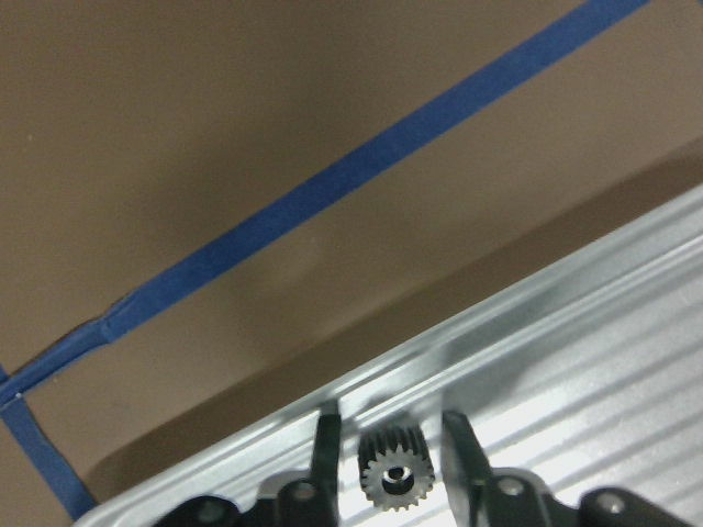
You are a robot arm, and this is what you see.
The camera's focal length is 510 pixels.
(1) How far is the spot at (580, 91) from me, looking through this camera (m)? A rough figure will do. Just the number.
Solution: 0.15
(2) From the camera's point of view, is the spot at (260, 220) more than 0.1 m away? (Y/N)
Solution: Y
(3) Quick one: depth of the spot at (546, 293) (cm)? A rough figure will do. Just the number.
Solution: 15
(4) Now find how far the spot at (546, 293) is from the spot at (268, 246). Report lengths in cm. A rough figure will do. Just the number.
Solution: 8
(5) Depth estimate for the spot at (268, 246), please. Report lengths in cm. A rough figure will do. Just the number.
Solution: 15
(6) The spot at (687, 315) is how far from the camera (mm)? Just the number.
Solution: 150
